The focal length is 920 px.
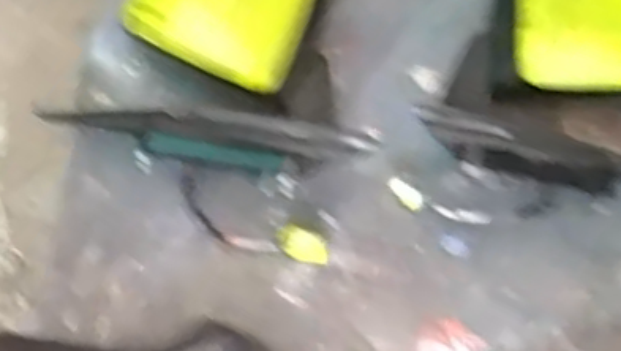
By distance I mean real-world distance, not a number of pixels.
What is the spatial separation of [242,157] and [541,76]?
0.220 metres

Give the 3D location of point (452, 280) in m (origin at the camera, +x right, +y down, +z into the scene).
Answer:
(0.107, 0.080, 0.715)

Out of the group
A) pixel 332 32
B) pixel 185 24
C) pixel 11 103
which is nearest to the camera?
pixel 185 24

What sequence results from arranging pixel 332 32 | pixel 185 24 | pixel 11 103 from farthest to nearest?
pixel 11 103
pixel 332 32
pixel 185 24

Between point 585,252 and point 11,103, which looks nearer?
point 585,252

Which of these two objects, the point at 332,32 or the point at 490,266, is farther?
the point at 332,32

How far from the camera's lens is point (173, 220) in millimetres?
704

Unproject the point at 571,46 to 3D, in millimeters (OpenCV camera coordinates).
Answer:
(183, -91, 679)

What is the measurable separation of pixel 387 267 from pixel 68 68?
0.816m

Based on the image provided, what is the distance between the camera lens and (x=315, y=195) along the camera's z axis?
72.9cm

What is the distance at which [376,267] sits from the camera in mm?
716

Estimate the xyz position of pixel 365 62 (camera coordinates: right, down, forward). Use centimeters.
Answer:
(4.7, -9.7, 80.0)

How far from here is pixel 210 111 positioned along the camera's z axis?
62.8 cm

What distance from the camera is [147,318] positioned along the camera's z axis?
69.3cm

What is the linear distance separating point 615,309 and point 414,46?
264mm

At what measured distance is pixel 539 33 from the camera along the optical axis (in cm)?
68.3

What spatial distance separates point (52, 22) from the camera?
1.411 metres

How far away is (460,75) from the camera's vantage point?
0.720 metres

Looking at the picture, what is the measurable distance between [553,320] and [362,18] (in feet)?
0.995

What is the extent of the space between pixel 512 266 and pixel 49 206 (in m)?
0.797

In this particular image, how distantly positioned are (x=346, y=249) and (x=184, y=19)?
215mm

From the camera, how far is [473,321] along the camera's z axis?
27.71 inches

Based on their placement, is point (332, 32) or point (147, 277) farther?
point (332, 32)
